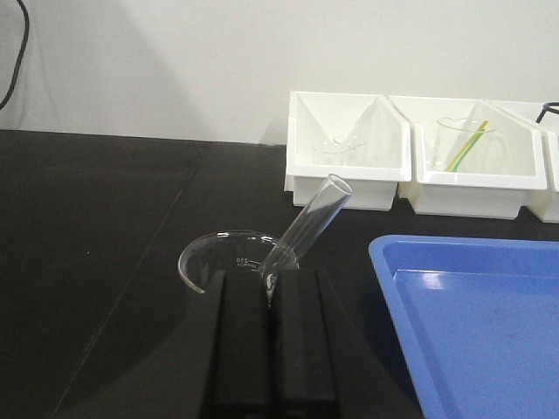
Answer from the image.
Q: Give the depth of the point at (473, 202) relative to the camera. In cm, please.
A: Approximately 53.9 centimeters
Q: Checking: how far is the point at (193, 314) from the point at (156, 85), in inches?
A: Approximately 29.2 inches
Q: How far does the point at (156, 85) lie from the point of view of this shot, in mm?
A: Approximately 775 millimeters
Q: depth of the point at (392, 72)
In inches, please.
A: Approximately 29.1 inches
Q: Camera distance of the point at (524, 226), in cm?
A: Approximately 53.4 centimeters
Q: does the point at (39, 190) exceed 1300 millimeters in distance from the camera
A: No
